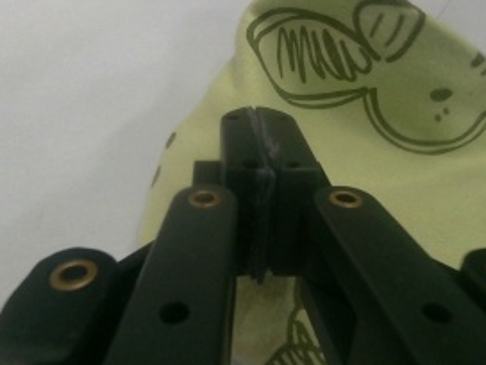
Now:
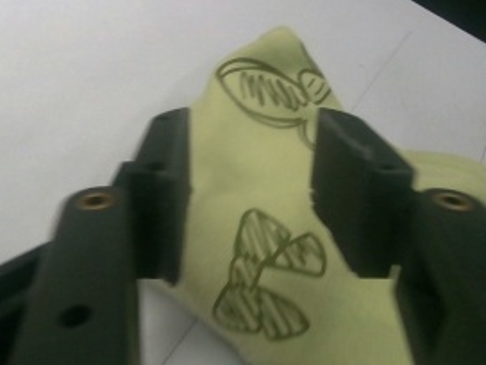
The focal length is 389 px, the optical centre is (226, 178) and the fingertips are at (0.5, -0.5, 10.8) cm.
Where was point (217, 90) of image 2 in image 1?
[254, 66]
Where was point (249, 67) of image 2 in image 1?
[286, 18]
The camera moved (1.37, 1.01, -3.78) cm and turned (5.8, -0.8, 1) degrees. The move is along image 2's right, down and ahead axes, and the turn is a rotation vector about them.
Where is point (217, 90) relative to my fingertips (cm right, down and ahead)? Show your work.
In image 1: (254, 66)
Lens distortion: small
Without the rotation = (254, 66) rotated by (-5.8, 0.8, -1) degrees = (257, 107)
Shift in x = 257 - 217 = 40 px
Pixels from centre = 257 - 226 = 31 px
Depth = (focal length * move right - pixels from centre * move ahead) / shift = (389 * 1.37 - 31 * (-3.78)) / 40 = (532.93 - (-117.18)) / 40 = 650.11 / 40 = 16.3 cm
Right of the camera = (x - centre x) * depth / focal length = (217 - 226) * 16.3 / 389 = -0.4 cm
Down from the camera = (y - centre y) * depth / focal length = (90 - 178) * 16.3 / 389 = -3.7 cm
From the fingertips = (right, down, depth) - fingertips = (-0.4, -3.7, 16.3) - (0.5, -0.5, 10.8) = (-0.9, -3.2, 5.5) cm
Would closing now pinch that exact spot? no
